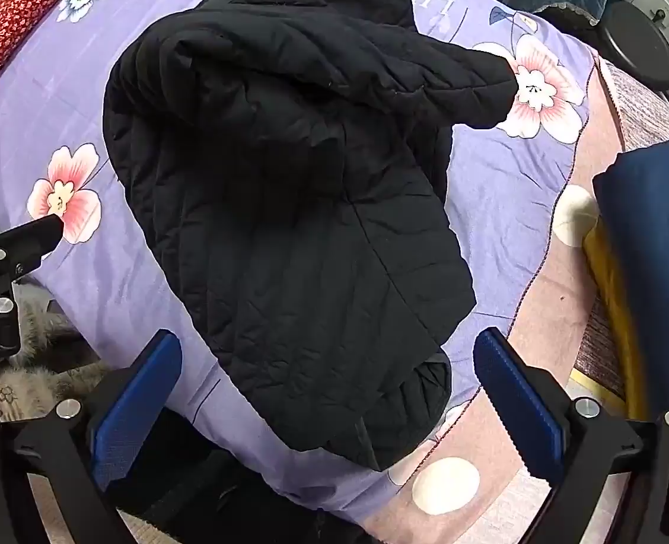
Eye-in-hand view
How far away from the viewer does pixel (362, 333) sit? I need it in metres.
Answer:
0.249 m
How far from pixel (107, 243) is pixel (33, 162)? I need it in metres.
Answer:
0.223 m
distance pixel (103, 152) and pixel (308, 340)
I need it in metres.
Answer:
0.366 m
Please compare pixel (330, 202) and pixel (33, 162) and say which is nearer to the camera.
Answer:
pixel (330, 202)
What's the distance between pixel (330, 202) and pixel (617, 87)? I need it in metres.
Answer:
0.461 m
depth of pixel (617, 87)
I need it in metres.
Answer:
0.344 m
